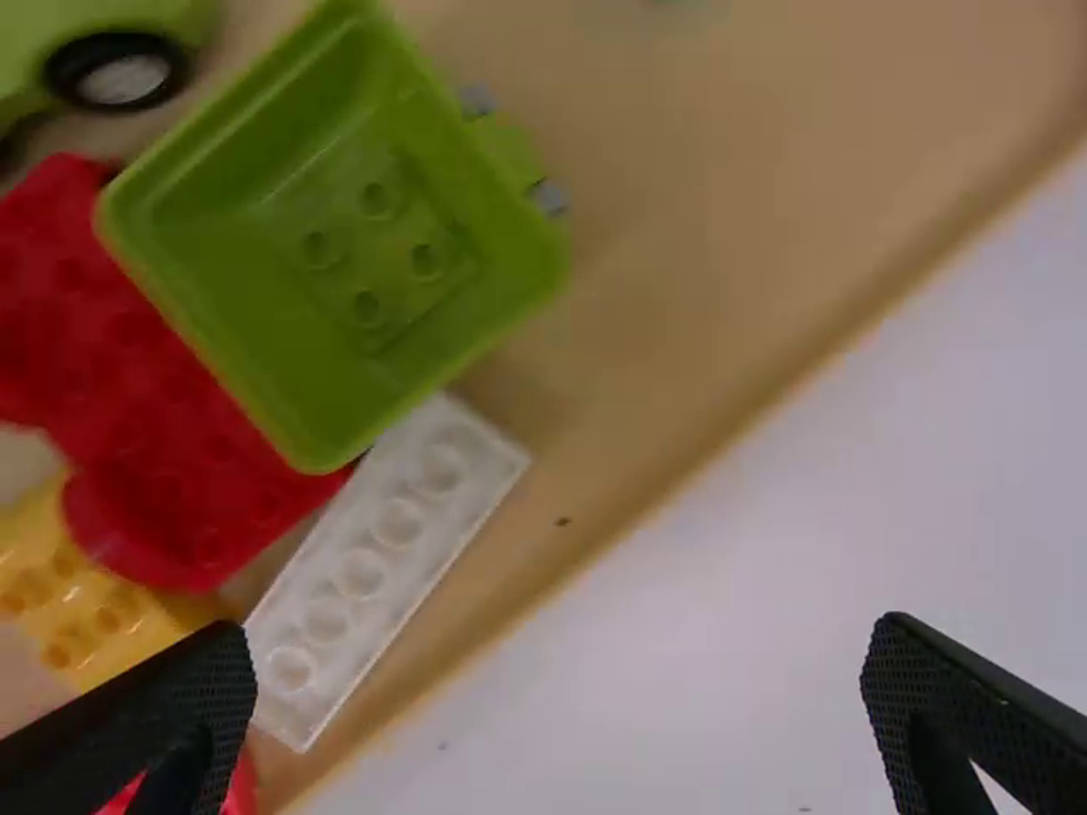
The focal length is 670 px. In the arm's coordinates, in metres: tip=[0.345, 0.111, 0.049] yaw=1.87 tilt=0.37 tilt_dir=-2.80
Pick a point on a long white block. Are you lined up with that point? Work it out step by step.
Long white block: pixel (382, 550)
Going straight down, the gripper lands at: (566, 521)
Offset right in the picture ~ -0.045 m
Offset up in the picture ~ -0.004 m
Picture right, in the arm's axes = (cos(yaw), sin(yaw)) = (cos(1.87), sin(1.87)) = (-0.295, 0.956)
Picture up, in the arm's axes = (-sin(yaw), cos(yaw)) = (-0.956, -0.295)
Move = offset right * picture right + offset up * picture up = -0.045 * (-0.295, 0.956) + (-0.004) * (-0.956, -0.295) = (0.017, -0.042) m
Goal = tip + move = (0.345, 0.111) + (0.017, -0.042) = (0.362, 0.069) m
Distance to move = sqrt(0.017**2 + (-0.042)**2) = 0.045 m
Lined up (within 0.02 m)? 0.045 >= 0.02, so no
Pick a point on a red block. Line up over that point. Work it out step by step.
Red block: pixel (189, 442)
Going straight down, the gripper lands at: (566, 521)
Offset right in the picture ~ -0.083 m
Offset up in the picture ~ 0.025 m
Picture right, in the arm's axes = (cos(yaw), sin(yaw)) = (cos(1.87), sin(1.87)) = (-0.295, 0.956)
Picture up, in the arm's axes = (-sin(yaw), cos(yaw)) = (-0.956, -0.295)
Move = offset right * picture right + offset up * picture up = -0.083 * (-0.295, 0.956) + 0.025 * (-0.956, -0.295) = (0.001, -0.087) m
Goal = tip + move = (0.345, 0.111) + (0.001, -0.087) = (0.346, 0.024) m
Distance to move = sqrt(0.001**2 + (-0.087)**2) = 0.087 m
Lined up before the move (within 0.02 m)? 0.087 >= 0.02, so no
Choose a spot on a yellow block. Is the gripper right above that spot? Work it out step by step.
Yellow block: pixel (68, 601)
Going straight down, the gripper lands at: (566, 521)
Offset right in the picture ~ -0.118 m
Offset up in the picture ~ -0.014 m
Picture right, in the arm's axes = (cos(yaw), sin(yaw)) = (cos(1.87), sin(1.87)) = (-0.295, 0.956)
Picture up, in the arm's axes = (-sin(yaw), cos(yaw)) = (-0.956, -0.295)
Move = offset right * picture right + offset up * picture up = -0.118 * (-0.295, 0.956) + (-0.014) * (-0.956, -0.295) = (0.048, -0.109) m
Goal = tip + move = (0.345, 0.111) + (0.048, -0.109) = (0.393, 0.002) m
Distance to move = sqrt(0.048**2 + (-0.109)**2) = 0.119 m
Lined up (within 0.02 m)? 0.119 >= 0.02, so no
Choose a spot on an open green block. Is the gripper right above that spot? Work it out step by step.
Open green block: pixel (342, 255)
Going straight down, the gripper lands at: (566, 521)
Offset right in the picture ~ -0.047 m
Offset up in the picture ~ 0.065 m
Picture right, in the arm's axes = (cos(yaw), sin(yaw)) = (cos(1.87), sin(1.87)) = (-0.295, 0.956)
Picture up, in the arm's axes = (-sin(yaw), cos(yaw)) = (-0.956, -0.295)
Move = offset right * picture right + offset up * picture up = -0.047 * (-0.295, 0.956) + 0.065 * (-0.956, -0.295) = (-0.048, -0.064) m
Goal = tip + move = (0.345, 0.111) + (-0.048, -0.064) = (0.297, 0.047) m
Distance to move = sqrt((-0.048)**2 + (-0.064)**2) = 0.080 m
Lined up (within 0.02 m)? 0.080 >= 0.02, so no
